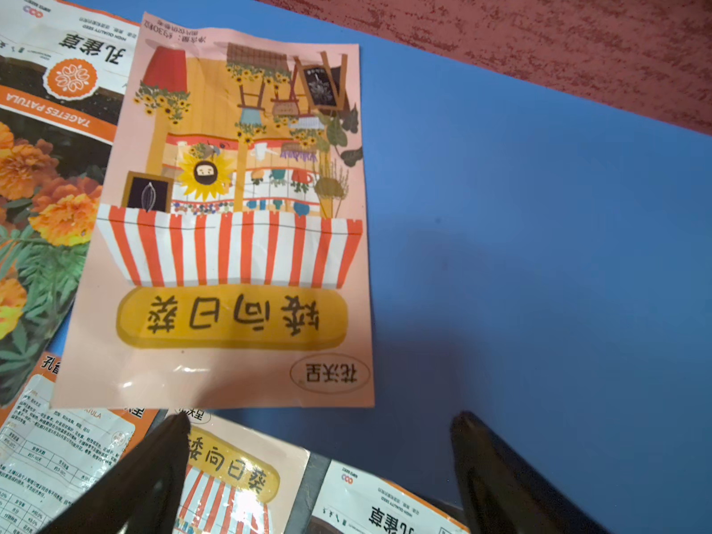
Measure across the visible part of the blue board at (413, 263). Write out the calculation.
Actual size ≈ 19.5 cm
Opposite edges: (354, 465), (472, 67)
Size in the image = √((472 - 354)² + (465 - 67)²) = 415 px
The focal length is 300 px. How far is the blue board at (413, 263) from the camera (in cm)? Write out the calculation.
Depth = focal length × actual size / size in the image = 300 × 19.5 / 415 = 14.1 cm
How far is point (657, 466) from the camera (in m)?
0.113
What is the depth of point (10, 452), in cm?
22.0
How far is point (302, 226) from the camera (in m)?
0.132
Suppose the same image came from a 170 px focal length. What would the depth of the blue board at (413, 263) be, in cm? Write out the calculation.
Depth = focal length × actual size / size in the image = 170 × 19.5 / 415 = 8.0 cm
